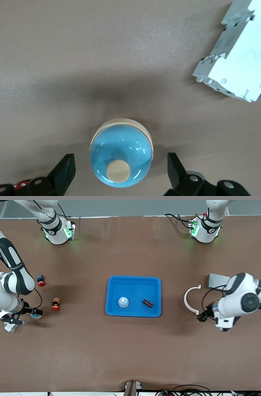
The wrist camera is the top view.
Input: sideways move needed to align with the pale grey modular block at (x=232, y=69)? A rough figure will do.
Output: 8 centimeters right.
